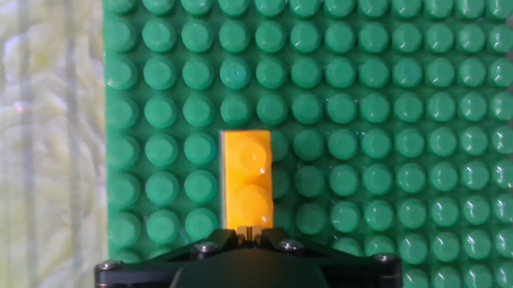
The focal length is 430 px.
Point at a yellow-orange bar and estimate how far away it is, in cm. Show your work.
Location: (246, 145)
Edges: (223, 180), (271, 179)
Span in the image = sqrt((271 - 223)**2 + (180 - 179)**2) = 48 px
True span ~ 3.2 cm
Depth = focal length * true span / span in the image = 430 * 3.2 / 48 = 28.7 cm
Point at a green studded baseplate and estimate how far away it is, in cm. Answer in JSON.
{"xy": [370, 71], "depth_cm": 38.7}
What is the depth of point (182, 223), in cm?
36.7
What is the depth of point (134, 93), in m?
0.364
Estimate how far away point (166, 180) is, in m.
0.360
